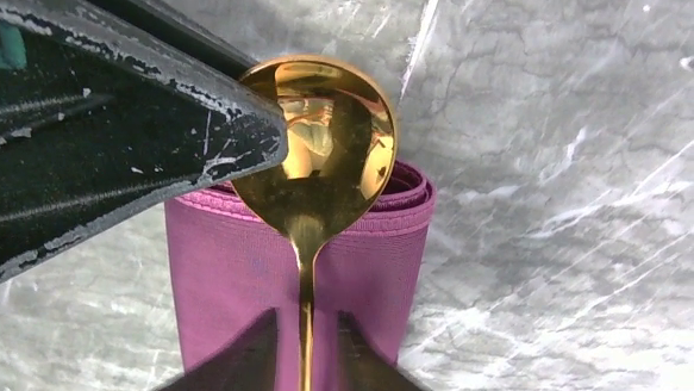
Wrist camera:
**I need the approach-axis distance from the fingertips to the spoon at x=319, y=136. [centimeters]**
1.1 centimeters

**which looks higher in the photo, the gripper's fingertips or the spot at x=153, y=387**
the gripper's fingertips

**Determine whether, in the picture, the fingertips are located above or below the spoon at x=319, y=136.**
below

